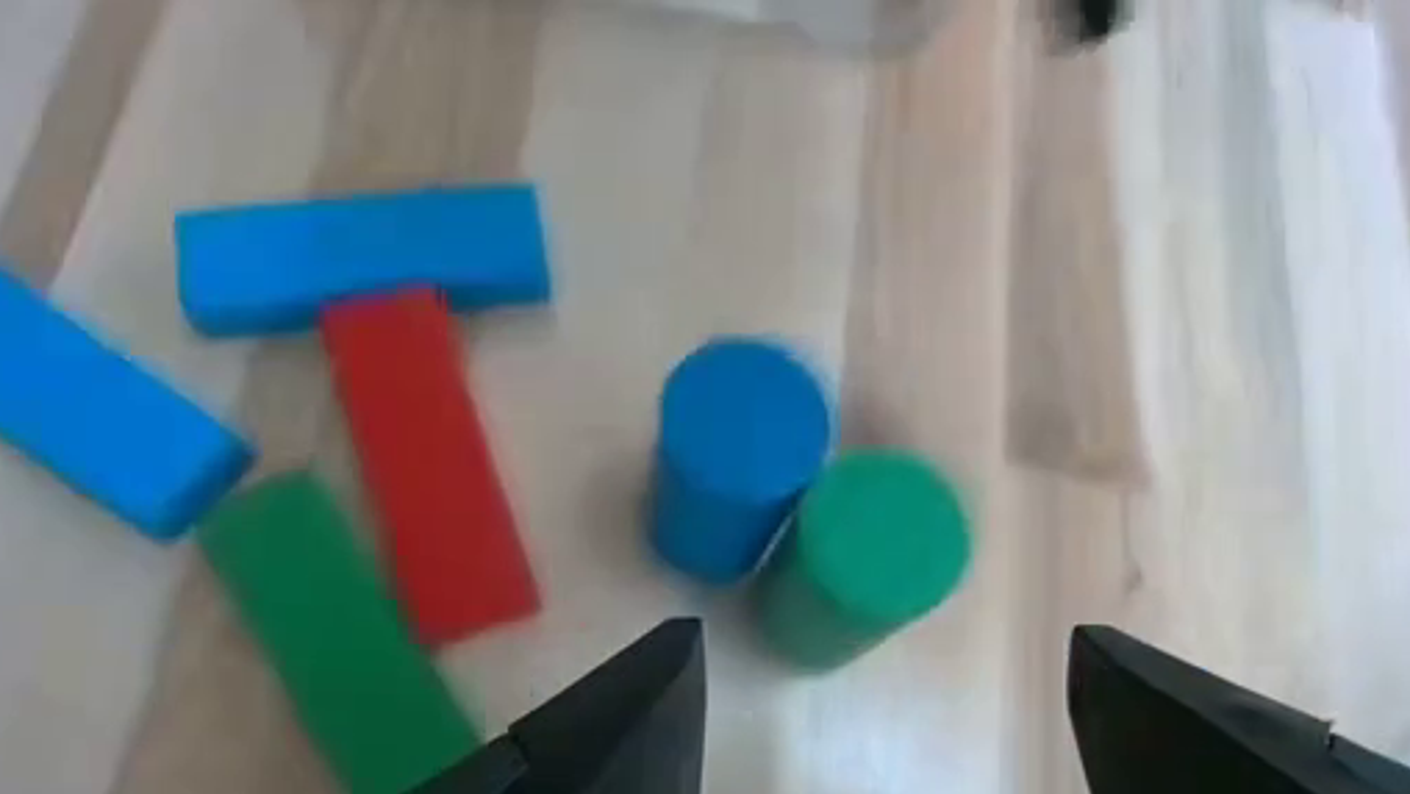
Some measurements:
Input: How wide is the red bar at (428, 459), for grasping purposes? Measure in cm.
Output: ~2.5 cm
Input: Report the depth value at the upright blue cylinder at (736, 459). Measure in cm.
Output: ~14.8 cm
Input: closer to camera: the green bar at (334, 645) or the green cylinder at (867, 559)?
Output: the green cylinder
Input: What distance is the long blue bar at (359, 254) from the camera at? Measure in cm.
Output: ~19.5 cm
